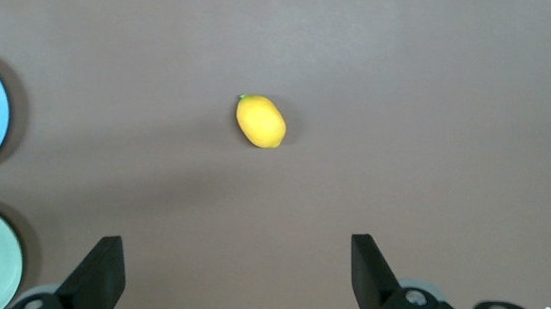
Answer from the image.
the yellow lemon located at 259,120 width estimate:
6.7 centimetres.
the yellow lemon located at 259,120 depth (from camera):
55.9 centimetres.
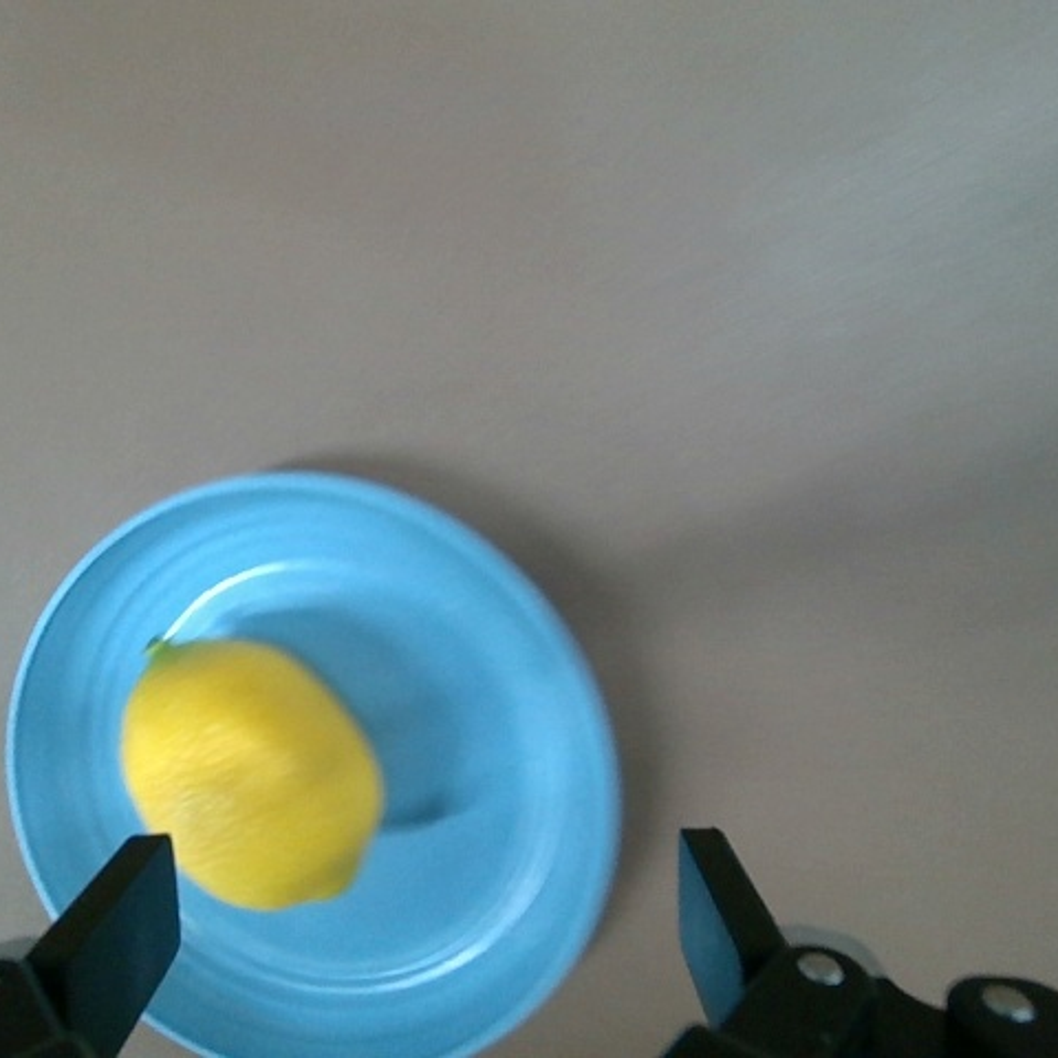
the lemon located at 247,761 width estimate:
7.1 centimetres.
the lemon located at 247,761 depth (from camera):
22.7 centimetres.
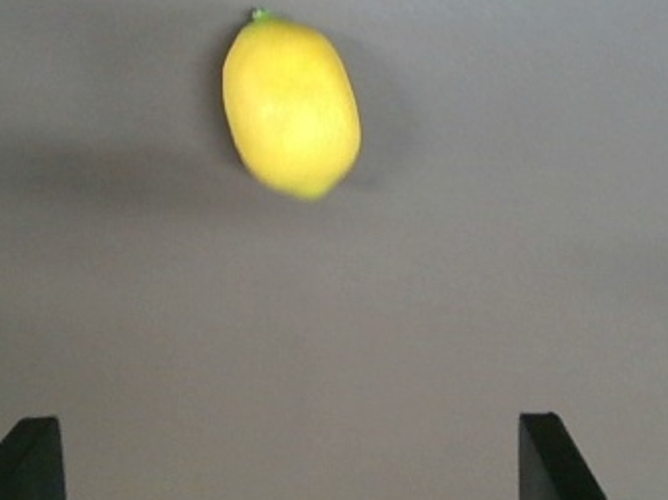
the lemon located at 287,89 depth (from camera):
34.1 centimetres.
